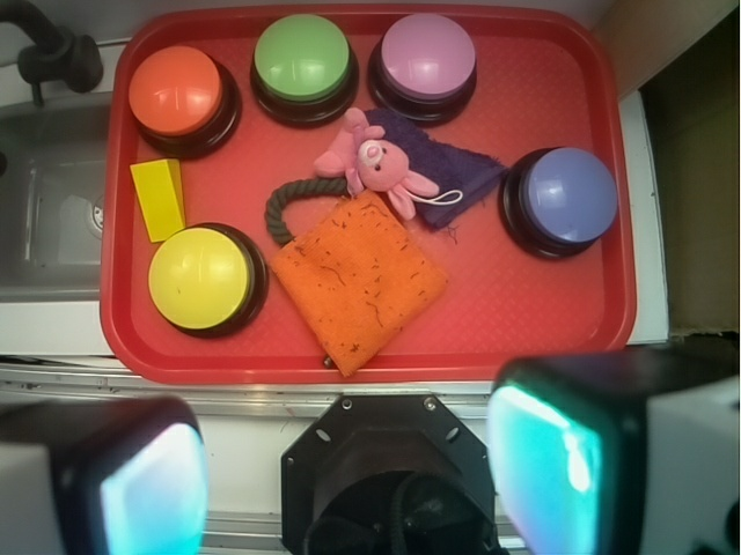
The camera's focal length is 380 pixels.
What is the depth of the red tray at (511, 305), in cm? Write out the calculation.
Physical size ≈ 41.0 cm
Edges: (105, 197), (626, 190)
Size in the image = √((626 − 105)² + (197 − 190)²) = 521 px
Distance = focal length × physical size ÷ size in the image = 380 × 41.0 ÷ 521 = 29.9 cm
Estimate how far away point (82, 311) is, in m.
0.29
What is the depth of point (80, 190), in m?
0.31
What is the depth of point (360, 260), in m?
0.27
